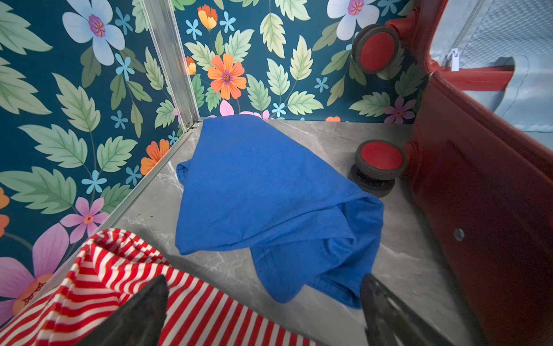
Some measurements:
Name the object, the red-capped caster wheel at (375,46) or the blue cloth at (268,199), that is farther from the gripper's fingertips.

The red-capped caster wheel.

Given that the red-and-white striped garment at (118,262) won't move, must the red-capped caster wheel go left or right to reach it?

Left.

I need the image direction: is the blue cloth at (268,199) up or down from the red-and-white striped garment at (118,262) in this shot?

Up.

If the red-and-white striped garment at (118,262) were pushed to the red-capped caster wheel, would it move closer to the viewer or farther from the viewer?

Farther.

